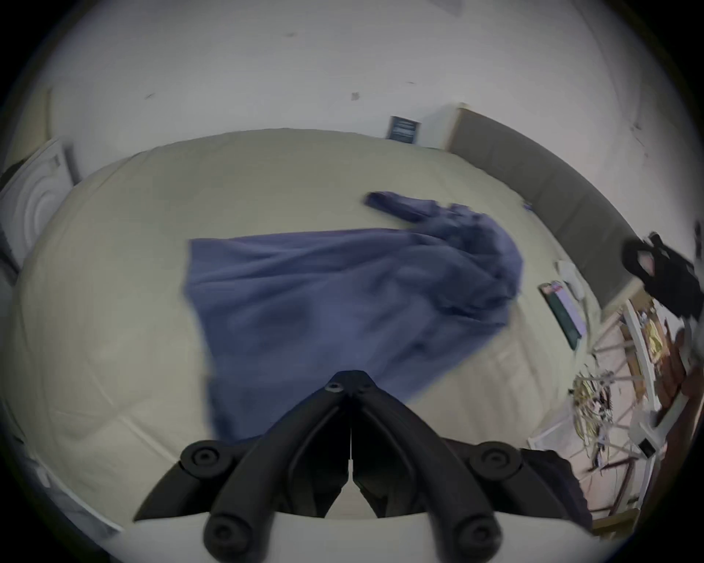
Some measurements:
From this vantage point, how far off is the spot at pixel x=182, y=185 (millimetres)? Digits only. 277
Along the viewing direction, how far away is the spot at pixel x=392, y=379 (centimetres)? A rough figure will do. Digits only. 17
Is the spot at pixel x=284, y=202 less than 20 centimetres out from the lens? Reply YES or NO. NO
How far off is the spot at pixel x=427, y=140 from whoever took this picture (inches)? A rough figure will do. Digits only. 39
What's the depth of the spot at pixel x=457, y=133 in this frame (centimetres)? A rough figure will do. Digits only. 90
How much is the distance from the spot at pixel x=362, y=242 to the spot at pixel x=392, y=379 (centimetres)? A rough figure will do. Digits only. 17
